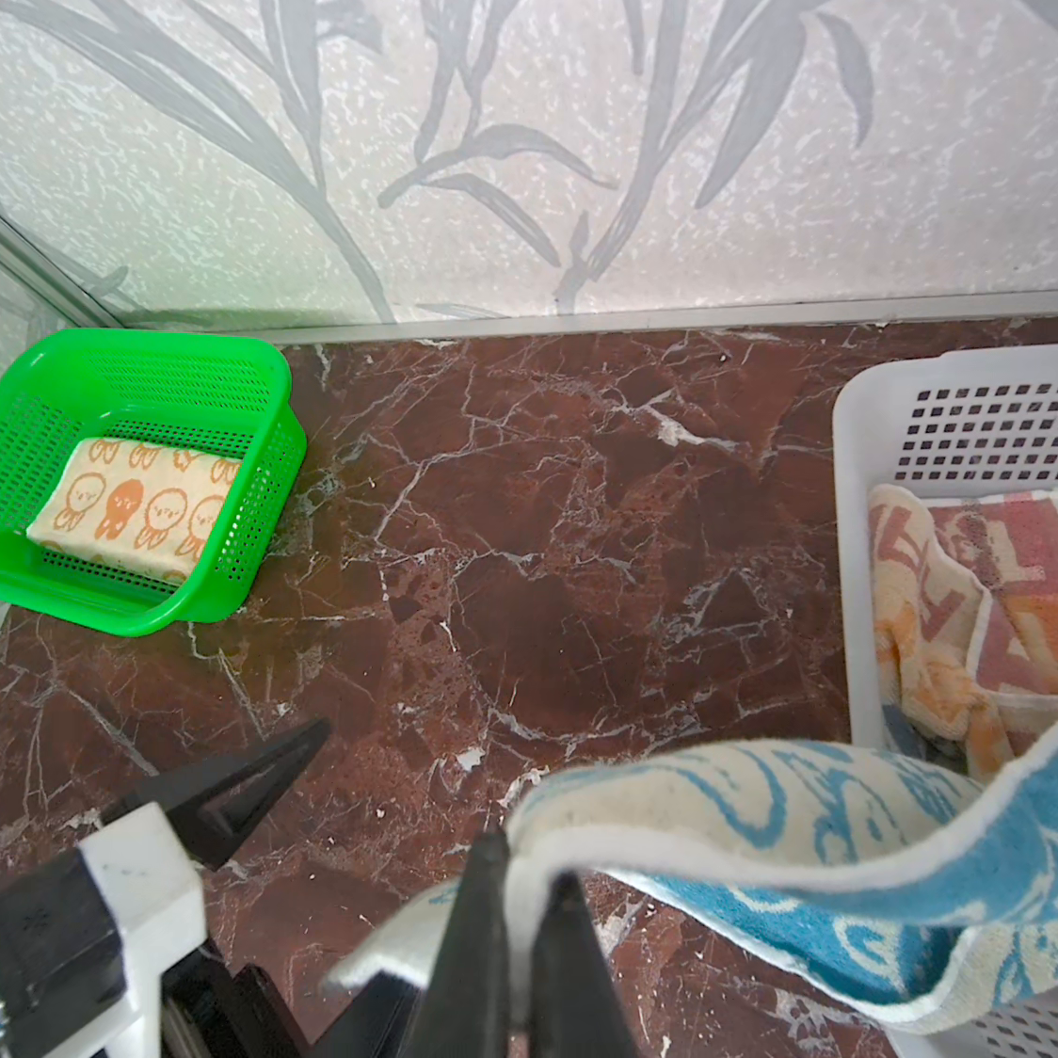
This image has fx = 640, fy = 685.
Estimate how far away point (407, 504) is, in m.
0.588
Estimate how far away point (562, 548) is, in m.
0.525
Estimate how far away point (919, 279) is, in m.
0.536
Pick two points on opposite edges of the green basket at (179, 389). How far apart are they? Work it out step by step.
Actual size: about 27.6 cm
Edges: (68, 621), (156, 333)
Size in pixels = sqrt((156 - 68)^2 + (621 - 333)^2) = 301 px
